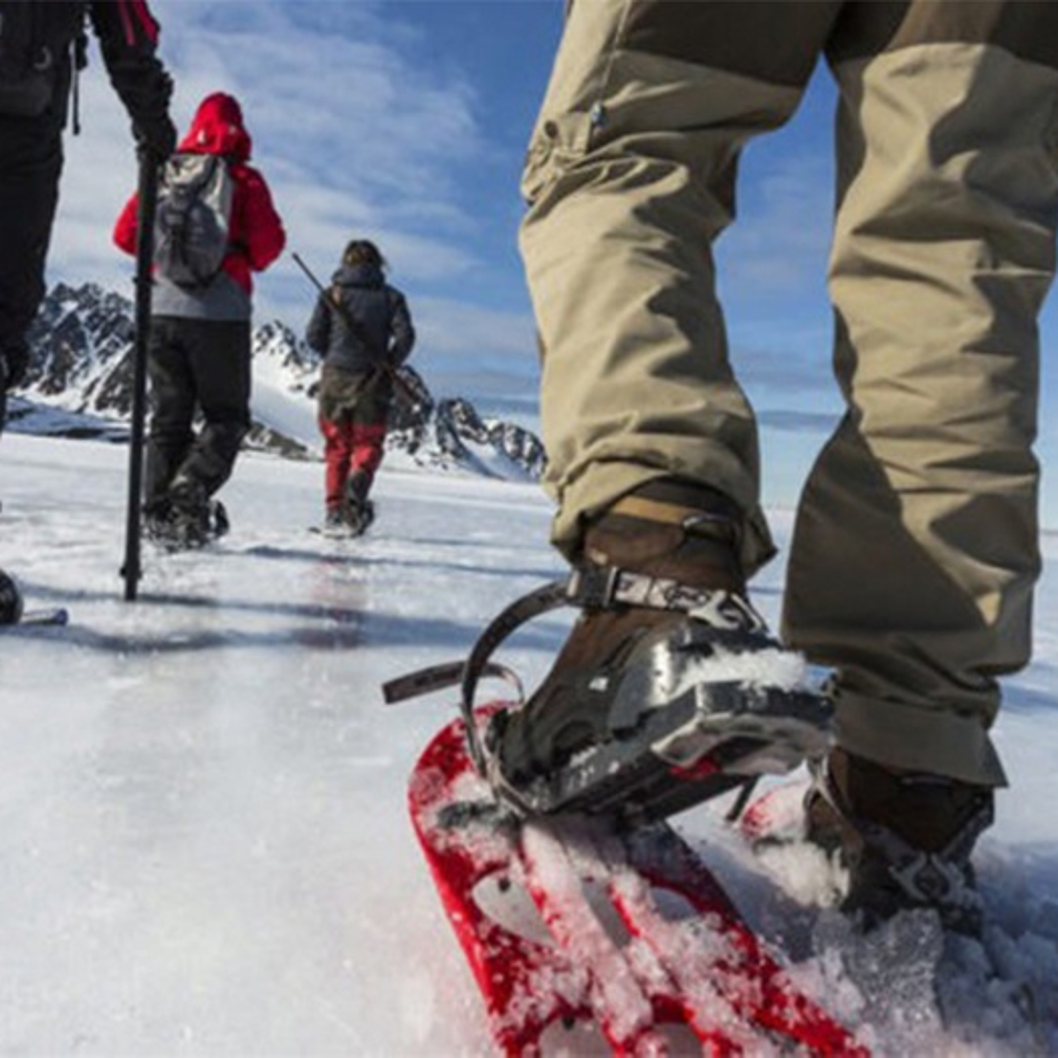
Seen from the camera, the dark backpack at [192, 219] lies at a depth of 393 centimeters.
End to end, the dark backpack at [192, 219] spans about 42 centimeters.
